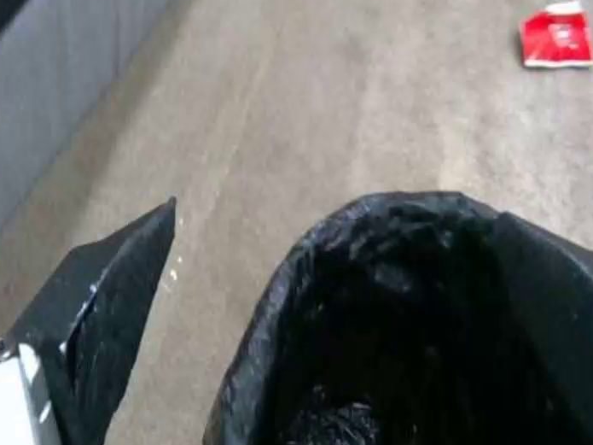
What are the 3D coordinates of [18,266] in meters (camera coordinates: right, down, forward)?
(-0.315, 0.038, 0.474)

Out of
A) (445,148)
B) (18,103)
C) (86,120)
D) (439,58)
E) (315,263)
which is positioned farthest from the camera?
(439,58)

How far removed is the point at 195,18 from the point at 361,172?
13.12 inches

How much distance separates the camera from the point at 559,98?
777mm

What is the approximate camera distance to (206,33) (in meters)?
0.678

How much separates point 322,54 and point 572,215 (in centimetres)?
45.2

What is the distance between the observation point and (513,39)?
827 millimetres

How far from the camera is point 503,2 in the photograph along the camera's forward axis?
2.865 ft

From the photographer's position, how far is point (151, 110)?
23.50 inches

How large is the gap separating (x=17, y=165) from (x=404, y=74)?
0.580 m

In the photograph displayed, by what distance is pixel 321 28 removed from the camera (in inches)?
28.92

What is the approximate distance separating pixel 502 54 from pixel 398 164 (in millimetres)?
342

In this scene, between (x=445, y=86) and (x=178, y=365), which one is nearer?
(x=178, y=365)

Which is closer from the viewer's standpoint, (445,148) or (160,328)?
(160,328)

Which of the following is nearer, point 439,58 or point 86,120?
point 86,120

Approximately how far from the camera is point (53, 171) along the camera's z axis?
1.724 ft

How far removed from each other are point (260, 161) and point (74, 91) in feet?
0.795

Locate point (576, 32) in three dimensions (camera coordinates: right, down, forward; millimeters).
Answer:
(548, -278, 804)

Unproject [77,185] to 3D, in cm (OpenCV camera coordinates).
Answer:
(-27.5, -3.5, 52.7)

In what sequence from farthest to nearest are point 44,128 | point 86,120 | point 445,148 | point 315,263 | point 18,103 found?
point 445,148, point 86,120, point 44,128, point 18,103, point 315,263

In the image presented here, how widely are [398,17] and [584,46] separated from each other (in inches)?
14.82

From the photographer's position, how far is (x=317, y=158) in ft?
2.018

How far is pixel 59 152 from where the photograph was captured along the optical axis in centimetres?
53.3
